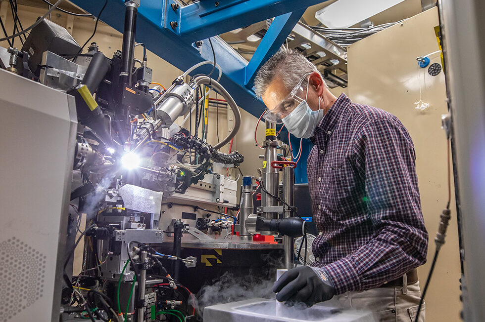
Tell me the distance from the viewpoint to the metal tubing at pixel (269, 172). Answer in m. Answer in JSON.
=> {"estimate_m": 1.624}
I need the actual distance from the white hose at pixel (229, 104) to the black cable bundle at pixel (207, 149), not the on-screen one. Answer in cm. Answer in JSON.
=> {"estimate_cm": 20.9}
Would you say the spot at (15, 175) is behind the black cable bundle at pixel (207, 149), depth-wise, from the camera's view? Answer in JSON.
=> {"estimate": false}
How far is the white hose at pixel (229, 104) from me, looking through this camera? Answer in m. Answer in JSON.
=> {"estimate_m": 1.608}
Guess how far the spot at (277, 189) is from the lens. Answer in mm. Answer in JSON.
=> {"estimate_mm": 1627}
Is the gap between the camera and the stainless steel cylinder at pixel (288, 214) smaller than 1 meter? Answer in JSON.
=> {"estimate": false}
